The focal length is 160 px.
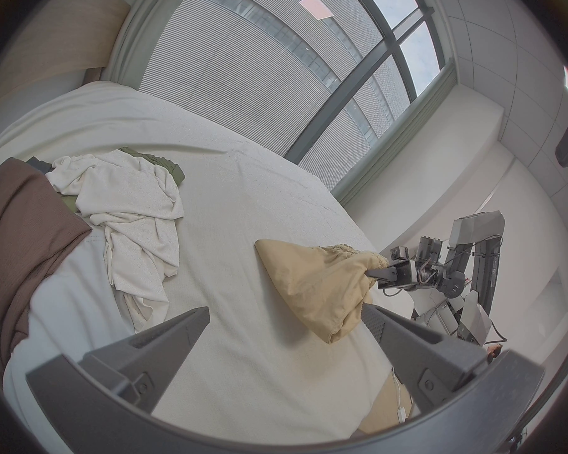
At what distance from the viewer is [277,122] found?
1222 millimetres

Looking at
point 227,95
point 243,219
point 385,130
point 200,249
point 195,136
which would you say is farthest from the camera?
point 385,130

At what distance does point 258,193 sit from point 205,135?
39.7 cm

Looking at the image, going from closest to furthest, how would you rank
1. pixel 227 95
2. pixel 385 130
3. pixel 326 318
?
pixel 326 318
pixel 227 95
pixel 385 130

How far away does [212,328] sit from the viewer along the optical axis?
0.621 ft

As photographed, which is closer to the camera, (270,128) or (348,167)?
(270,128)

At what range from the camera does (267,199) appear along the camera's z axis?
55.6 cm

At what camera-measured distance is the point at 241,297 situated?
253mm

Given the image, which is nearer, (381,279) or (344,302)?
(344,302)

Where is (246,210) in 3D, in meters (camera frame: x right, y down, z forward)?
(-0.101, -0.046, 0.432)

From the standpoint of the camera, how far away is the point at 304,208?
0.729 meters

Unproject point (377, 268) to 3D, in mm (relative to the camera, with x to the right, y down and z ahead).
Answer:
(191, 84, 299)

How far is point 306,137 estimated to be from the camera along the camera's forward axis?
4.454 feet

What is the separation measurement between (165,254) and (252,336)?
176 millimetres

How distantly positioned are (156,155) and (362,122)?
69.82 inches

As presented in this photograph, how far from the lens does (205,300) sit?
21.1 centimetres

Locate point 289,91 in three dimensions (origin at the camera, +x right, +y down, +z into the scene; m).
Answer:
(0.046, -1.076, 1.052)

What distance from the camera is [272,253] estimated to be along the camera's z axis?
1.109 feet

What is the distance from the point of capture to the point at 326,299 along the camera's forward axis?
242mm

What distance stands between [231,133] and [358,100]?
1.216 metres

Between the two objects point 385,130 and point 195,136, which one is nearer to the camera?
point 195,136

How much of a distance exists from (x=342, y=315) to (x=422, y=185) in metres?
2.114

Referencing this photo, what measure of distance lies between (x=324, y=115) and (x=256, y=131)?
60.8 centimetres
